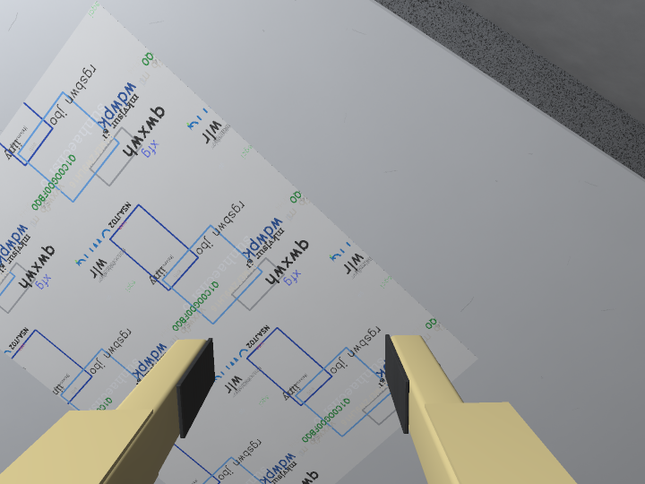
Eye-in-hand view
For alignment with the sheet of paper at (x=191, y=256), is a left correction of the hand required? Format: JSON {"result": true}
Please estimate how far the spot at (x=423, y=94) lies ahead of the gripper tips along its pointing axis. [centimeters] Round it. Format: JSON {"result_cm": 7}
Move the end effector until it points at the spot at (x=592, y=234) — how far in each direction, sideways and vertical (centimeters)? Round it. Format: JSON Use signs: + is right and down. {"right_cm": 16, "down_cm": -4}
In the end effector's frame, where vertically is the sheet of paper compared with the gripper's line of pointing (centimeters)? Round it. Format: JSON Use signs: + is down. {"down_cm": -3}
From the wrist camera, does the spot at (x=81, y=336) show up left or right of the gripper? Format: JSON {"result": "left"}
